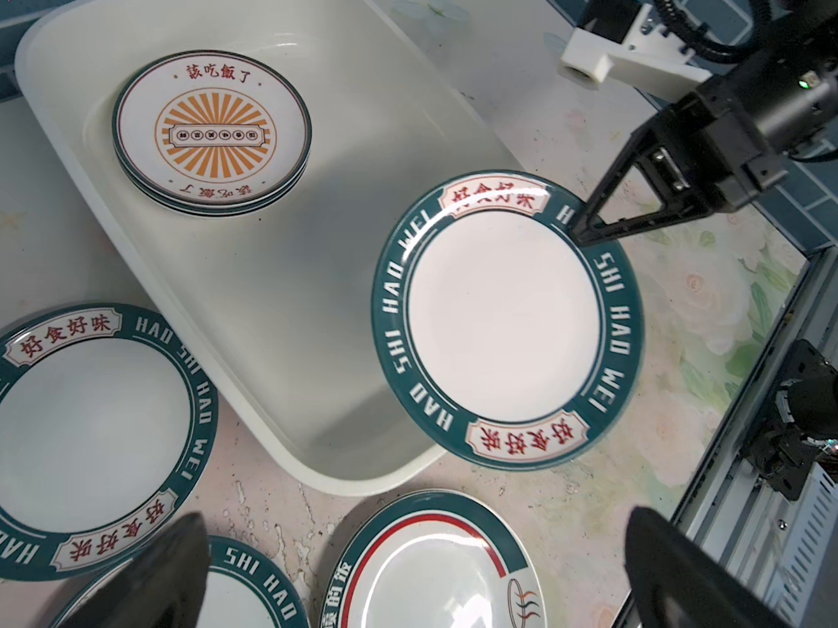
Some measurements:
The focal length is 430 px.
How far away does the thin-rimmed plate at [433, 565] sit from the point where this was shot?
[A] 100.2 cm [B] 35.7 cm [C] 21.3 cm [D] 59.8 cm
[B]
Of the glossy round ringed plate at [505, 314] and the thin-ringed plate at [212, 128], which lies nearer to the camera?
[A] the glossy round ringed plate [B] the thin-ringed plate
[A]
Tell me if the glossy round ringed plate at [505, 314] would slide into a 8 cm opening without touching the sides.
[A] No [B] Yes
[A]
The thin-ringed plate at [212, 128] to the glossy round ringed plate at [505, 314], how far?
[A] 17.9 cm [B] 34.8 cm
[B]
